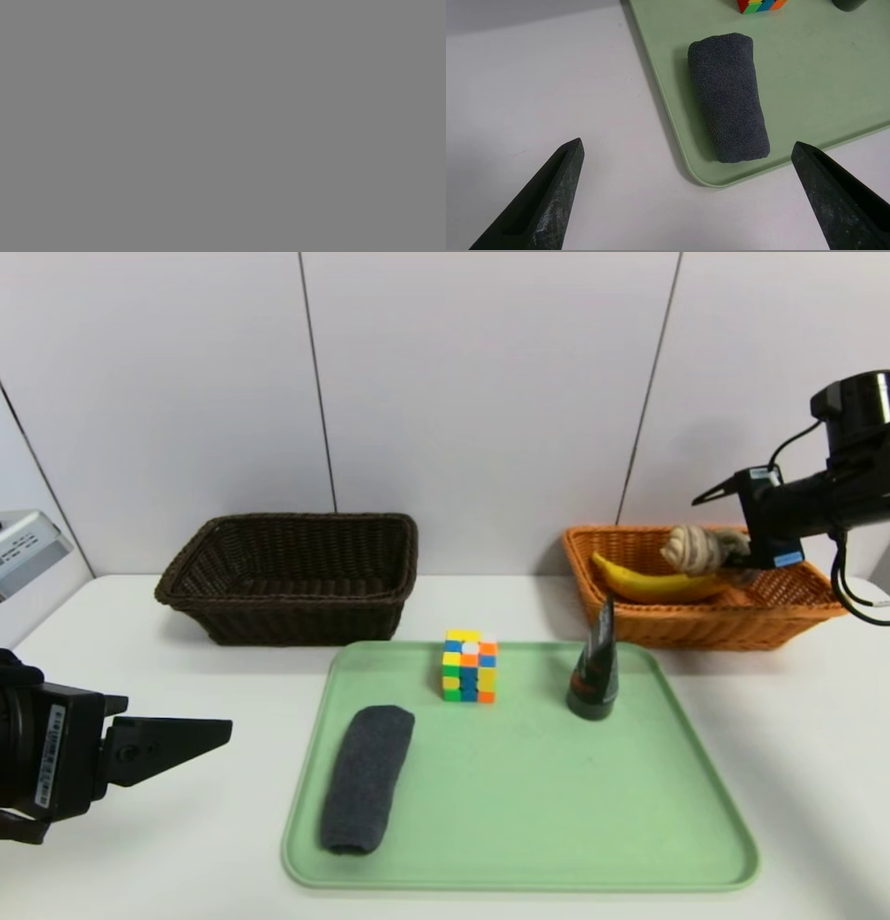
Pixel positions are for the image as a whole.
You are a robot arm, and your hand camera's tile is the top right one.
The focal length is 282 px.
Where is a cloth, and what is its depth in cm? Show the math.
Location: (728, 98)
Edges: (717, 35), (738, 162)
Apparent size = √((738 − 717)² + (162 − 35)²) = 129 px
Physical size ≈ 12.6 cm
Distance from the camera = focal length × physical size ÷ apparent size = 282 × 12.6 ÷ 129 = 27.5 cm
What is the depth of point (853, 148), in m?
0.336
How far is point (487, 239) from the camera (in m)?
0.073
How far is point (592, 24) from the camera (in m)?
0.300
